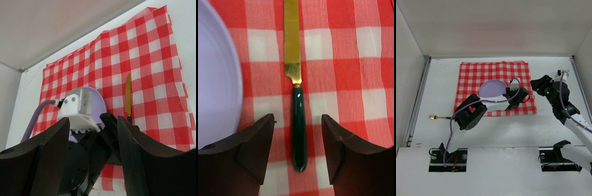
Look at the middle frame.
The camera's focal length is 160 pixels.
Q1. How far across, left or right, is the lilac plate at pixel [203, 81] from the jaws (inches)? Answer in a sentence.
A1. To line the gripper up with the lilac plate at pixel [203, 81], it needs to move 3.4in left.

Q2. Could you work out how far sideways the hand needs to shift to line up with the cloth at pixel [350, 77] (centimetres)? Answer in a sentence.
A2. In the left-right direction, the cloth at pixel [350, 77] is displaced from the claw by 5.1cm right.

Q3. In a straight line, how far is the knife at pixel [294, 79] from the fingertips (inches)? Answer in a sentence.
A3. The knife at pixel [294, 79] is located 1.5in from the end effector's fingertips.

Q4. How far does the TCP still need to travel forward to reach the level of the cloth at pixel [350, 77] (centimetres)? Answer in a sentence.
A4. The axial distance from the jaws to the cloth at pixel [350, 77] is 3.9cm.

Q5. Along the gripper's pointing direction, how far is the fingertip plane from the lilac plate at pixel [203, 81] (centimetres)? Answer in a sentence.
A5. Looking down the gripper's axis, the fingertips are behind the lilac plate at pixel [203, 81] by 2.0cm.

